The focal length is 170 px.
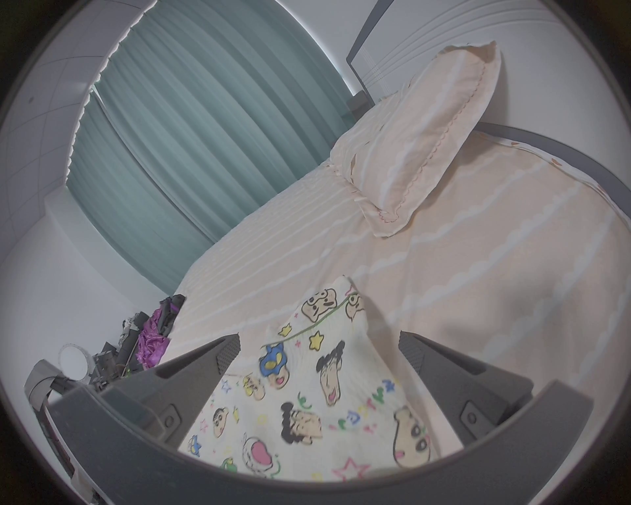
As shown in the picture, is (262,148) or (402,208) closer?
(402,208)

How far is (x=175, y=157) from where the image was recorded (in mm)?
1078

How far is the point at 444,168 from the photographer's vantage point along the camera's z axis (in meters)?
0.221

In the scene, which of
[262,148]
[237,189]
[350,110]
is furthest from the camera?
[237,189]

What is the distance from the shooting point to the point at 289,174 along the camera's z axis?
4.214 ft

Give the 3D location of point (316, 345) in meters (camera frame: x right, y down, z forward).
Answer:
(0.001, 0.108, 0.182)

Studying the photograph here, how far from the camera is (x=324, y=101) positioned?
1011 millimetres

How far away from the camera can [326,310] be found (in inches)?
8.21

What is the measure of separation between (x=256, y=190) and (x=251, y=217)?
15.11 inches

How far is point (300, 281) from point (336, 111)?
1379 millimetres

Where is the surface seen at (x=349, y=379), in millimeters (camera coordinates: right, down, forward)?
(27, 102, 117)

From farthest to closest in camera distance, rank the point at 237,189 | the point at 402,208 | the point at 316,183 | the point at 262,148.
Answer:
the point at 237,189, the point at 262,148, the point at 316,183, the point at 402,208

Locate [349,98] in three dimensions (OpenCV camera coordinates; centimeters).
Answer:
(25.7, -116.4, 100.0)

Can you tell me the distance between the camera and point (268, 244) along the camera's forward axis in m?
0.523

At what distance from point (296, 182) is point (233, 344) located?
3.421 ft

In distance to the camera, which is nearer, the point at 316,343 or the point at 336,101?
the point at 316,343

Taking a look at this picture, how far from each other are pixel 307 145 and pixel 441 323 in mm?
1389

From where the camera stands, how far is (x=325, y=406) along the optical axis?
12.5 cm

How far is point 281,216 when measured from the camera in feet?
2.142

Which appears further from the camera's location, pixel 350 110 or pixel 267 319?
pixel 350 110

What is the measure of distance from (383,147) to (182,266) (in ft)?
7.507

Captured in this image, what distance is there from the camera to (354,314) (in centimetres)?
17.5

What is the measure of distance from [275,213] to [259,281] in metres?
0.449
